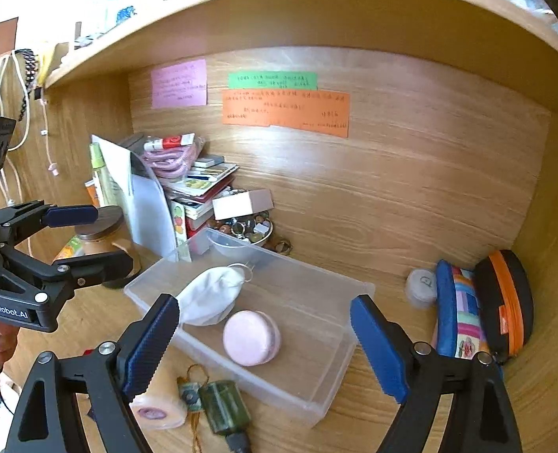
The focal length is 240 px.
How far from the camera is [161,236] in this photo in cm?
39.5

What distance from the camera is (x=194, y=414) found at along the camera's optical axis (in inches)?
7.58

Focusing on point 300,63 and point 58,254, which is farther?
point 58,254

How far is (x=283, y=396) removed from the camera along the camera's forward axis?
162 millimetres

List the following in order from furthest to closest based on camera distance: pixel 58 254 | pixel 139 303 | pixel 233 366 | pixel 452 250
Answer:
pixel 58 254 → pixel 452 250 → pixel 139 303 → pixel 233 366

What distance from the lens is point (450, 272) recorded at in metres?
0.297

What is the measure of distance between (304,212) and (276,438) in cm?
33.5

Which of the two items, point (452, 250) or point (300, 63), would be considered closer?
point (300, 63)

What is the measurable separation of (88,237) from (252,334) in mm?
267

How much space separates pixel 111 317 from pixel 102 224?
0.143 m

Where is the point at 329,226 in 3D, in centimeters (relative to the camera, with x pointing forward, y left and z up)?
(40.3, -8.5, 0.0)

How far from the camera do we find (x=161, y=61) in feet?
1.091

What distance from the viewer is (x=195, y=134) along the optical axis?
419 millimetres

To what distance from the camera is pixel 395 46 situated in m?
0.205

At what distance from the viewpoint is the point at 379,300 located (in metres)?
0.344

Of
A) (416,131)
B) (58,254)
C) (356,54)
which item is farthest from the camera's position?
(58,254)

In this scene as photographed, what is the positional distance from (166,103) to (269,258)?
367 millimetres

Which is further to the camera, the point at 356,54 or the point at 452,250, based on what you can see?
the point at 452,250

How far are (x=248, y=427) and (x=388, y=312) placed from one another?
251 mm

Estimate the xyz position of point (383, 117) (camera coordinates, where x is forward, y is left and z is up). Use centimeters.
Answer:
(28.7, -14.3, 14.8)

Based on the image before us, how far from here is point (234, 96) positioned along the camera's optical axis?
0.353 meters

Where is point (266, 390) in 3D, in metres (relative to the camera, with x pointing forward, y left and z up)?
(0.168, 0.008, -0.134)

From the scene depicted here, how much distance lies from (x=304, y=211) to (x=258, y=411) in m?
0.308
